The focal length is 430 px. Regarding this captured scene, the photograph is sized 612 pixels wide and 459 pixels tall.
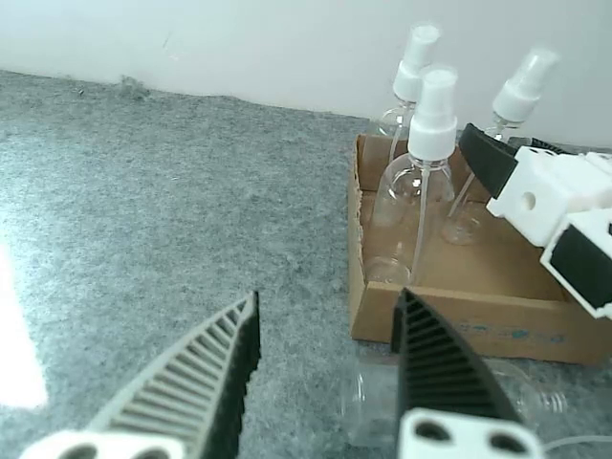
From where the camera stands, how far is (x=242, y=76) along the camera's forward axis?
1.513ft

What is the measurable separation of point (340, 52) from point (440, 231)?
21.3 cm

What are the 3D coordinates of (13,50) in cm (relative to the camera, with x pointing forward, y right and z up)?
(46.2, -31.2, 19.5)

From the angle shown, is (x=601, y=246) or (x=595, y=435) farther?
(x=595, y=435)

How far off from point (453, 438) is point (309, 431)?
0.570 ft

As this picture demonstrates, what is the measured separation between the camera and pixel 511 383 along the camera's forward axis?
0.259 metres

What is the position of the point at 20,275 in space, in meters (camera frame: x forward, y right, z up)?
(0.282, -0.185, -0.029)

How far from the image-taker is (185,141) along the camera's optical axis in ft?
1.342

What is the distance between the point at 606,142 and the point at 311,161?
1.109 ft

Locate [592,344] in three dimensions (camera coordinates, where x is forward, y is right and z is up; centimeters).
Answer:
(24.9, 16.6, -6.5)

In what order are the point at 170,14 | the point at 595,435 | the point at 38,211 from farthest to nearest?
the point at 170,14
the point at 38,211
the point at 595,435

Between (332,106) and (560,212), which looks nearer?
(560,212)

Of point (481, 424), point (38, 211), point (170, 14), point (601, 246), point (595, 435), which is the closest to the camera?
point (481, 424)

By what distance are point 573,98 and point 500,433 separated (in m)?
0.481

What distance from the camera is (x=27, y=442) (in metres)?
0.211

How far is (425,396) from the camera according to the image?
0.086 metres

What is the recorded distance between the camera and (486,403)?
0.082 meters

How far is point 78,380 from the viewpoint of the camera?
236 millimetres

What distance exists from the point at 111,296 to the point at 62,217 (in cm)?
9.1

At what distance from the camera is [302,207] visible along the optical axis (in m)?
0.356

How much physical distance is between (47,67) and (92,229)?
0.267m

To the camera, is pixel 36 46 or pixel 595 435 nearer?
pixel 595 435

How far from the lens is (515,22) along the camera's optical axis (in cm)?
40.3
